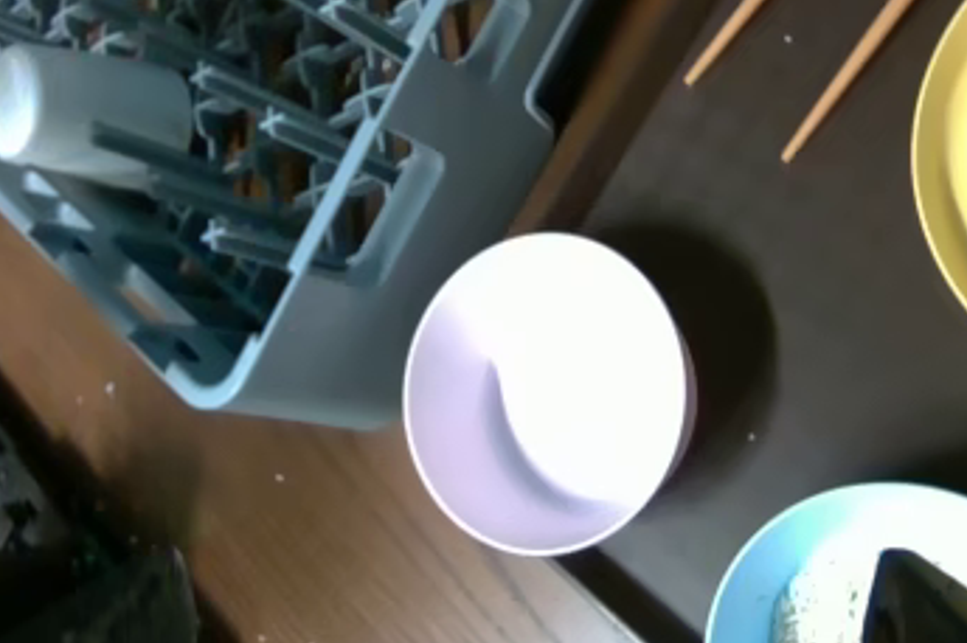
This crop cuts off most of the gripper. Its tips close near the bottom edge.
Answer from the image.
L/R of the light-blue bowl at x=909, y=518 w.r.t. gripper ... right
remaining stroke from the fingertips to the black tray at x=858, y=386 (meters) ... 0.22
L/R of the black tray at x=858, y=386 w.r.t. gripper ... right
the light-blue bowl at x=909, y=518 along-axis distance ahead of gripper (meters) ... 0.16
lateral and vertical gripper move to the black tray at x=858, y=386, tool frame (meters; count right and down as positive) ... (0.12, 0.10)
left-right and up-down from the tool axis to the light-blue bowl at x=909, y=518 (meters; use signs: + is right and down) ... (0.12, 0.11)
